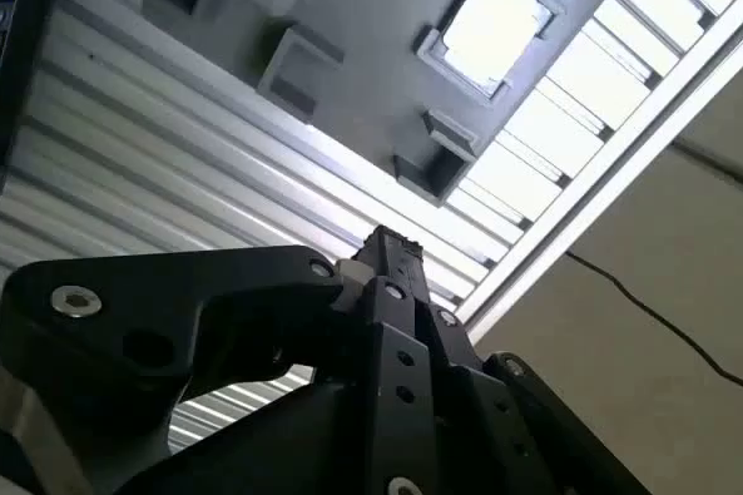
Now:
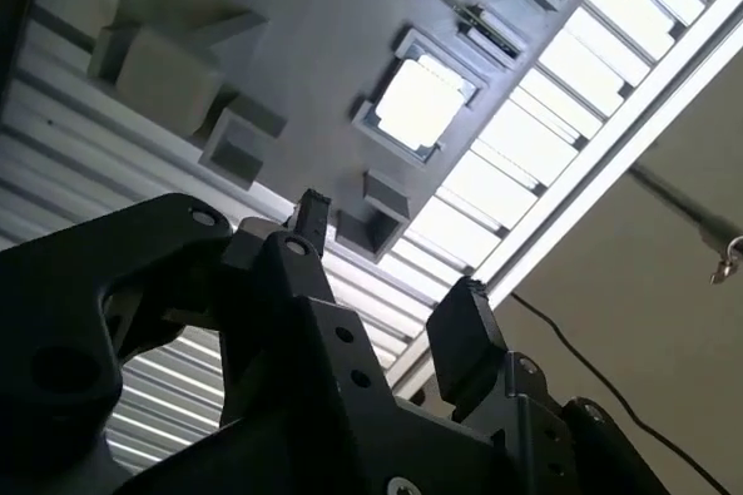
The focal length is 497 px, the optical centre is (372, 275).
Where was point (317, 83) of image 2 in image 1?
[380, 11]
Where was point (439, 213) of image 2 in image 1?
[498, 161]
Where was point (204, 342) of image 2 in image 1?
hidden
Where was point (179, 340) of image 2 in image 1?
hidden
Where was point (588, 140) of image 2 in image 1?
[661, 79]
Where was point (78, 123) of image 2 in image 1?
[122, 58]
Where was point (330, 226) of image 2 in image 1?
[384, 173]
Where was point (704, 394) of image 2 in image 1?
[723, 387]
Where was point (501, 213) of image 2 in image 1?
[564, 161]
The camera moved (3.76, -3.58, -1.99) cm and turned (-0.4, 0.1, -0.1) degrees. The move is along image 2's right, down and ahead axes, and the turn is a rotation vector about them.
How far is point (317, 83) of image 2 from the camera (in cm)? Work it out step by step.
Match in image 1: (380, 11)
Lens distortion: small
With the camera's turn undone = (380, 11) rotated by (0.4, -0.1, 0.1) degrees = (380, 7)
Disparity in y = 7 - 83 = -76 px
Pixels from centre = 7 - 275 = -268 px
Depth = (focal length · move down - pixels from centre · move ahead) / disparity = (497 · (-3.58) - (-268) · (-1.99)) / (-76) = (-1779.26 - 533.32) / (-76) = -2312.58 / (-76) = 30.4 cm
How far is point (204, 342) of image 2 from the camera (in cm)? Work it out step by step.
Match in image 1: hidden, so can't triangulate
Depth by eye ≈ 41.3 cm
